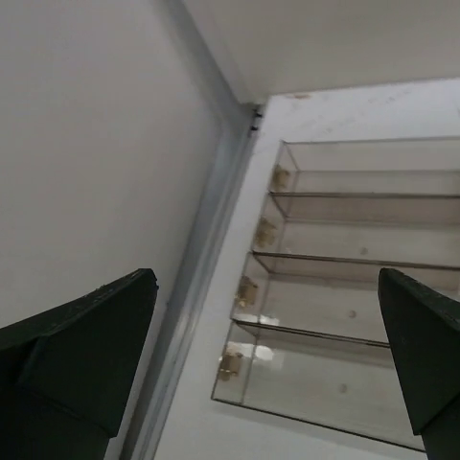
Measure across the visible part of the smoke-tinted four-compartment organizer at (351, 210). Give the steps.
Actual size ~ 32.5 cm
Edges: (319, 424), (389, 140)
Apparent size = sqrt((389 - 319)**2 + (424 - 140)**2) = 292 px
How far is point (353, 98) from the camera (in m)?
0.572
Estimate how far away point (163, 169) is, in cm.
56.1
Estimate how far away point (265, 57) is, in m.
0.576
